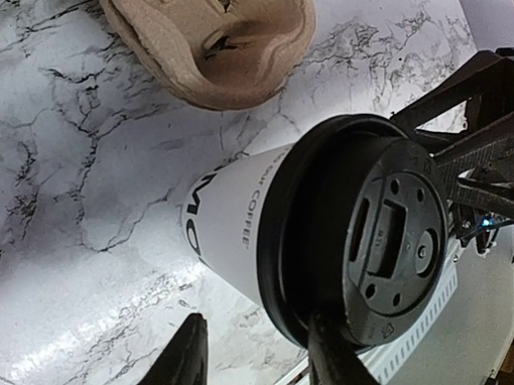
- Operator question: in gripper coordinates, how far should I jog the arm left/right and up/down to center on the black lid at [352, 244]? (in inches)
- Right by 1.0 inches, then up by 1.1 inches.
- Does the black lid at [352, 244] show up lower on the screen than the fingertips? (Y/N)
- N.
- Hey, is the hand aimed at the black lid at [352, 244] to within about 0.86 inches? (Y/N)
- N.
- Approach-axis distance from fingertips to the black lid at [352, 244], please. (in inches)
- Approx. 0.3 inches.
